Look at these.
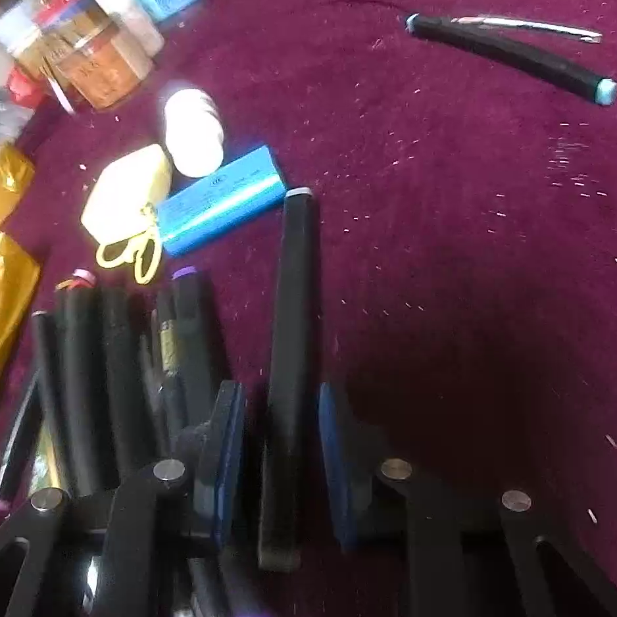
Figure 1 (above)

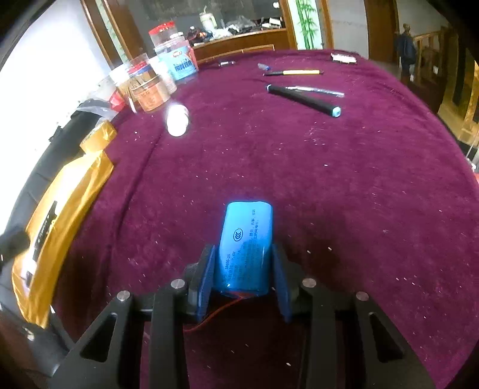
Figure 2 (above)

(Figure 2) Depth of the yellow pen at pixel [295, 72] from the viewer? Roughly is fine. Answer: The yellow pen at pixel [295, 72] sits about 0.32 meters away.
